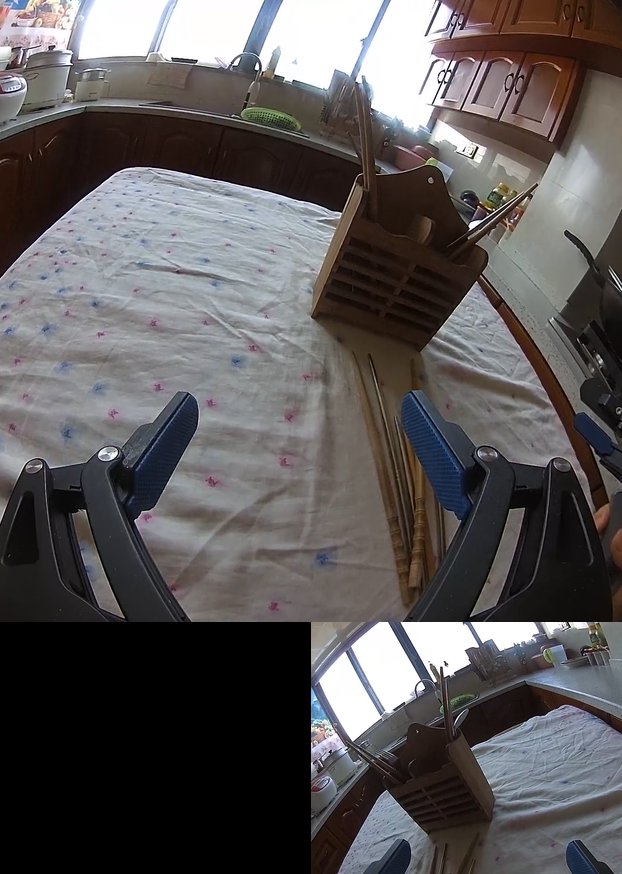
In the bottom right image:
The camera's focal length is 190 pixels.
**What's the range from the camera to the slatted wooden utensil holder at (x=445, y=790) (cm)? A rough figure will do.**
approx. 28 centimeters

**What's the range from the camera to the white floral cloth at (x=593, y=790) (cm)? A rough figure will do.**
approx. 23 centimeters

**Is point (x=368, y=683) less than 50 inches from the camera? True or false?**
false

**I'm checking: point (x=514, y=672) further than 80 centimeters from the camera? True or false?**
true

